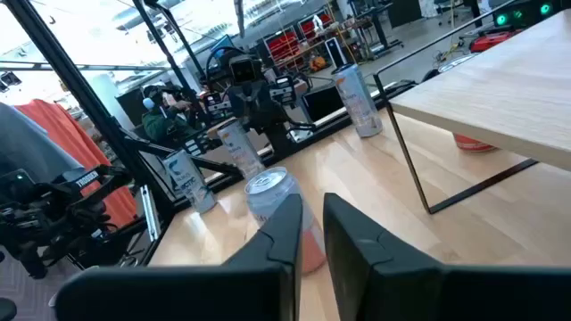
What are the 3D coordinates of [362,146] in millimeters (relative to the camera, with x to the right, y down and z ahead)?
(154, -30, 596)

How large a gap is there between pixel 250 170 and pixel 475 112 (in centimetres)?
53.6

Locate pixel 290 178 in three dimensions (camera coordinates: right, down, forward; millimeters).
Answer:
(3, 20, 325)

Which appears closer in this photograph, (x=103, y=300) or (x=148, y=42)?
(x=103, y=300)

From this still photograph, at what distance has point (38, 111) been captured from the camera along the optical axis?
2.897m

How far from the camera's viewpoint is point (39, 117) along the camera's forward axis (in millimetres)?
2859

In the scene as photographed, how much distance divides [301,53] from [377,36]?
4.003 ft

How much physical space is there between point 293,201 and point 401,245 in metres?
0.039

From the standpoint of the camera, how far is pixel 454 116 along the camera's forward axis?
0.651 ft

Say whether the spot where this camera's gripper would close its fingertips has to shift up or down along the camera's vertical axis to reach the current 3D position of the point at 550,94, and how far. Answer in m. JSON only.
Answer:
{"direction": "up", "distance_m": 0.056}

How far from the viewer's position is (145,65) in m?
3.946

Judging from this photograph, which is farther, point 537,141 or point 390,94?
point 390,94

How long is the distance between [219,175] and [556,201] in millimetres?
696

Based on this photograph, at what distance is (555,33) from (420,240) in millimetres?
221

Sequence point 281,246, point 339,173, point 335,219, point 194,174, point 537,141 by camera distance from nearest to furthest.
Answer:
point 281,246
point 335,219
point 537,141
point 339,173
point 194,174

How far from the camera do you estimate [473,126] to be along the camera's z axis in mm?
178

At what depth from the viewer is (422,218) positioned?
335 mm

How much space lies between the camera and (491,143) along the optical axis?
0.552ft

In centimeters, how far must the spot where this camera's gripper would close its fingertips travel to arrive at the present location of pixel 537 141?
11.7

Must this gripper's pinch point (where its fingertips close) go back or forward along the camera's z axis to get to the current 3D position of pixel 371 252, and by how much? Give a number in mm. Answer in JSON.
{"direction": "back", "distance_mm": 44}

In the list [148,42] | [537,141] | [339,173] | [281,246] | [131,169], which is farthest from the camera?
[148,42]

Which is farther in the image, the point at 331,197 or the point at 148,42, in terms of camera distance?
the point at 148,42

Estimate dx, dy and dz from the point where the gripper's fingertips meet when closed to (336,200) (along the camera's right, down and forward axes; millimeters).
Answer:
(6, -5, -12)

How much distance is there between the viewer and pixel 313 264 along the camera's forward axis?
340 millimetres

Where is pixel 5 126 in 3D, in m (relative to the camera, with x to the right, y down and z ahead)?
(-2.248, -0.279, 2.291)

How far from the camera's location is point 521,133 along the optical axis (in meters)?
0.149
